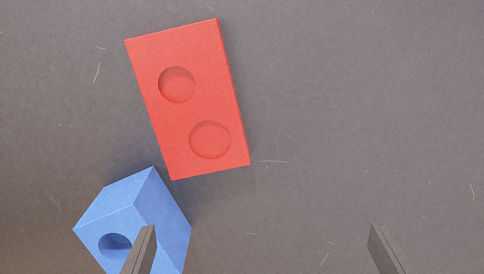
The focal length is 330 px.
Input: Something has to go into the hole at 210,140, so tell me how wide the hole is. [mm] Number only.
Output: 32
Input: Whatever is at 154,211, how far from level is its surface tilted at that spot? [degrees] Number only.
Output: 90
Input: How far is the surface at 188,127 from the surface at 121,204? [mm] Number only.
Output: 72
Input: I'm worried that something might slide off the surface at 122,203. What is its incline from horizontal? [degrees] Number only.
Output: 90
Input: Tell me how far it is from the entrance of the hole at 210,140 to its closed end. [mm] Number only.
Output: 3
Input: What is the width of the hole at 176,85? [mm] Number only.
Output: 27
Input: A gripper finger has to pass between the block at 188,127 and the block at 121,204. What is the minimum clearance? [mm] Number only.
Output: 15
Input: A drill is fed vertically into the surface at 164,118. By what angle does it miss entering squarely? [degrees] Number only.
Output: 0
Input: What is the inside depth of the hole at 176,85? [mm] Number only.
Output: 5
